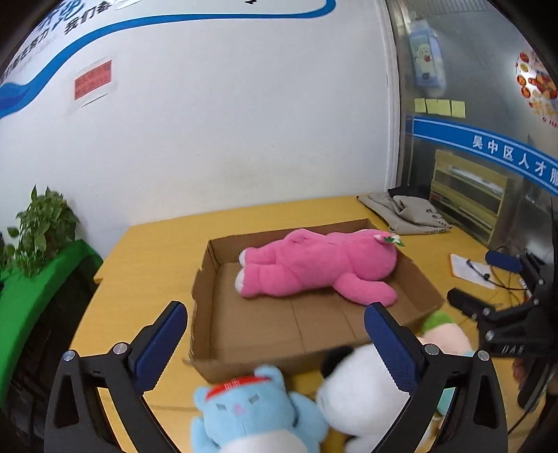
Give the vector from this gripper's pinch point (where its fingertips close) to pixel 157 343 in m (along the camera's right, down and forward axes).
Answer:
(-0.050, 0.009, -0.057)

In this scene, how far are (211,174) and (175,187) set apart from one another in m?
0.180

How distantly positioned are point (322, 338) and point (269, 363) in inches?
5.38

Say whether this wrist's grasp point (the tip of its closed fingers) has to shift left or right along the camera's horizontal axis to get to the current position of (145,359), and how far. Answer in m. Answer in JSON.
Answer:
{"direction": "left", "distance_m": 0.050}

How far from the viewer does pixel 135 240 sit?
29.69 inches

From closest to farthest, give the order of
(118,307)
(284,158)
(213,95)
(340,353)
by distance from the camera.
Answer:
1. (340,353)
2. (118,307)
3. (213,95)
4. (284,158)

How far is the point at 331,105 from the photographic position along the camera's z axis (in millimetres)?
811

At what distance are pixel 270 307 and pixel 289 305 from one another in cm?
4.1

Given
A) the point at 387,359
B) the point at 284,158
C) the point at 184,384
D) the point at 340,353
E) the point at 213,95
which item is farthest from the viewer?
the point at 284,158

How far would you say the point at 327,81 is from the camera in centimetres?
75.1

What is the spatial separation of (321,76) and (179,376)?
113.2cm

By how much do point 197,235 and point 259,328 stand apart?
48.8cm

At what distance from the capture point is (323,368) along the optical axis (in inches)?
9.42

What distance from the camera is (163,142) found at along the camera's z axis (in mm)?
766

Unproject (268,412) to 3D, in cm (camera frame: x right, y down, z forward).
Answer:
(-0.8, 19.3, 18.2)

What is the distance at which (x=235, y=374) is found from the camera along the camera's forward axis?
0.852ft

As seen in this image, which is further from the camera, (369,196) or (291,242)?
(369,196)

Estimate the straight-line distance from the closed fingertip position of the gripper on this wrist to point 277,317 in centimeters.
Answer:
30.1

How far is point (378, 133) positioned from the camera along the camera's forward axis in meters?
0.906

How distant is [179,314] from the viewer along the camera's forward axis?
0.318 feet

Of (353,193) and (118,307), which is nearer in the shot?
(118,307)

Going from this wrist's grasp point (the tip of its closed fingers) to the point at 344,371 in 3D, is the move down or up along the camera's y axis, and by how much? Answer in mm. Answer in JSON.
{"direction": "down", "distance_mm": 120}

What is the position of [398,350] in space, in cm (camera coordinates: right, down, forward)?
(5.1, 4.6, 7.0)

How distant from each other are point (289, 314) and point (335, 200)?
0.729m

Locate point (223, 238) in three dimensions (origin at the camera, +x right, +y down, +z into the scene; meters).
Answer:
(-0.135, -0.004, 0.552)

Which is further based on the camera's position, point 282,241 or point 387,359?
point 282,241

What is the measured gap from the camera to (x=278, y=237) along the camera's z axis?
57.1 cm
